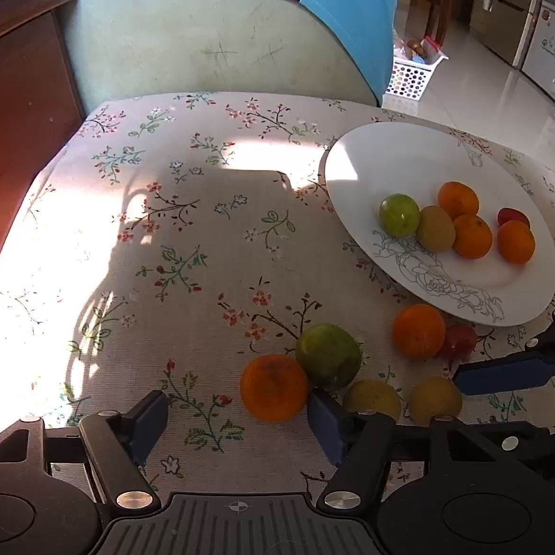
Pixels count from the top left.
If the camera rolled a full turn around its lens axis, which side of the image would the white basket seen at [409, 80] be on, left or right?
right

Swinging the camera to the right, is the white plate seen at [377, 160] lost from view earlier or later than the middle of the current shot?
later

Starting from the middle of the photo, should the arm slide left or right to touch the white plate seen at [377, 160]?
right

